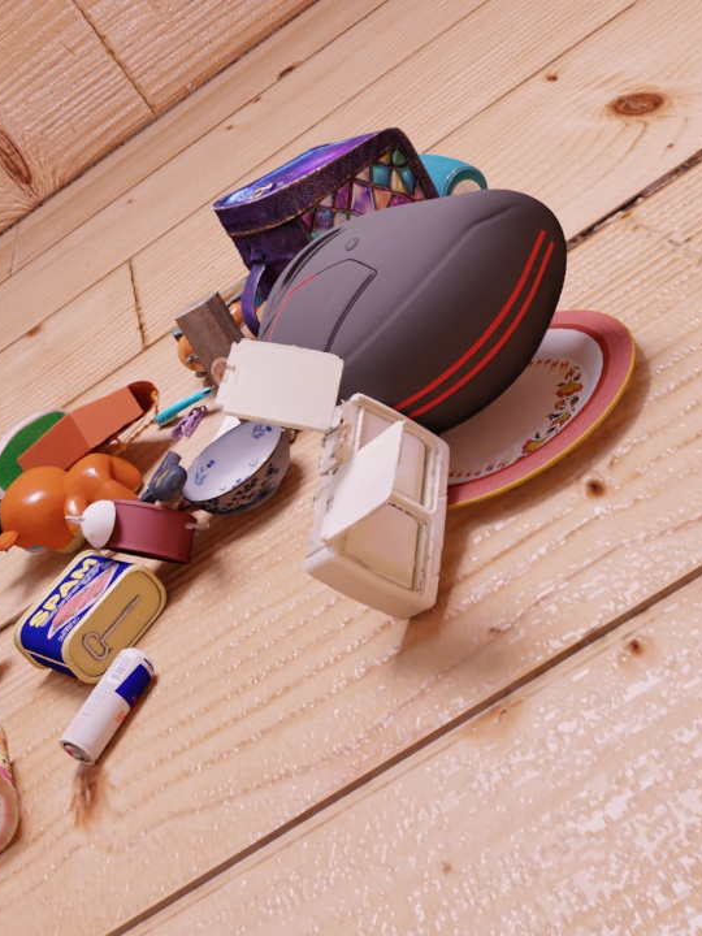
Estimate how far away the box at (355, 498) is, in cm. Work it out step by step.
Endpoints: (263, 341), (408, 617)
Real span ≈ 20.5 cm
Span in pixels = √((408 - 263)² + (617 - 341)²) = 312 px
Focal length ≈ 1190 px
Distance from the camera = focal length · real span / span in pixels = 1190 · 20.5 / 312 = 78.2 cm
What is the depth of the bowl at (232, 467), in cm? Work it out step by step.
Endpoints: (186, 469), (288, 469)
Real span ≈ 9.3 cm
Span in pixels = 288 - 186 = 102 px
Distance from the camera = focal length · real span / span in pixels = 1190 · 9.3 / 102 = 108.5 cm
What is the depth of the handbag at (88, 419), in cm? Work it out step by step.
Endpoints: (23, 469), (152, 383)
Real span ≈ 17.4 cm
Span in pixels = √((152 - 23)² + (469 - 383)²) = 155 px
Distance from the camera = focal length · real span / span in pixels = 1190 · 17.4 / 155 = 133.6 cm
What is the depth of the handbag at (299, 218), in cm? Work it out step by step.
Endpoints: (241, 308), (426, 168)
Real span ≈ 22.4 cm
Span in pixels = √((426 - 241)² + (308 - 168)²) = 232 px
Distance from the camera = focal length · real span / span in pixels = 1190 · 22.4 / 232 = 114.9 cm
